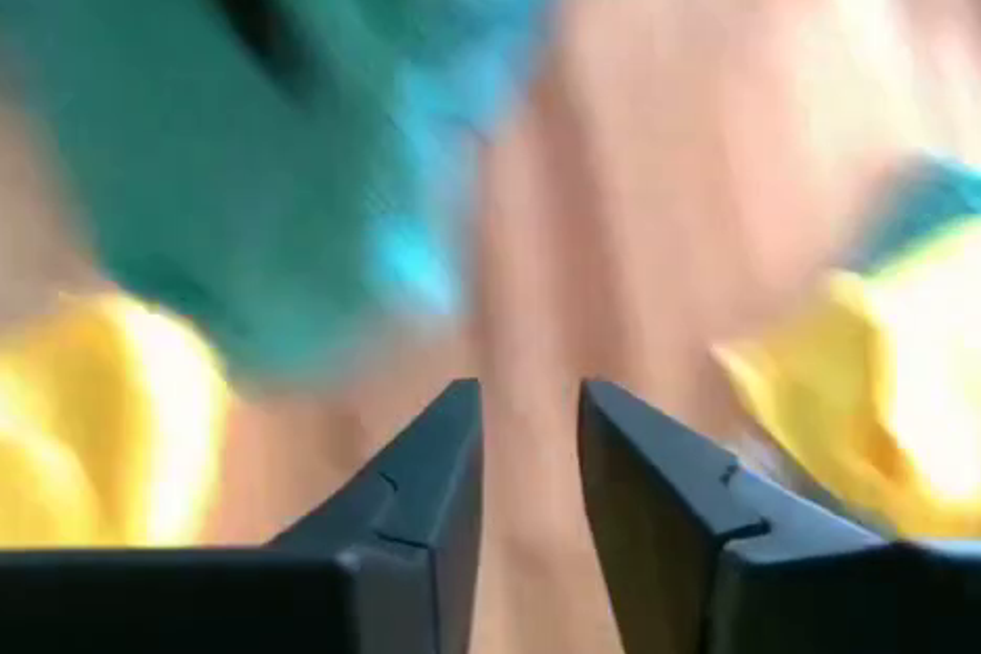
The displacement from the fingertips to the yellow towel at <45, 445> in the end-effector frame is 18 centimetres to the left, 10 centimetres down and 14 centimetres forward.
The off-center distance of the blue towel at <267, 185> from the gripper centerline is 12 centimetres to the left.
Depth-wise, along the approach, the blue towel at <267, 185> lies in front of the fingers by 25 centimetres.
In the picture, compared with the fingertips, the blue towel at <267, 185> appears higher.
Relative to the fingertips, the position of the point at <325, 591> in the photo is lower.
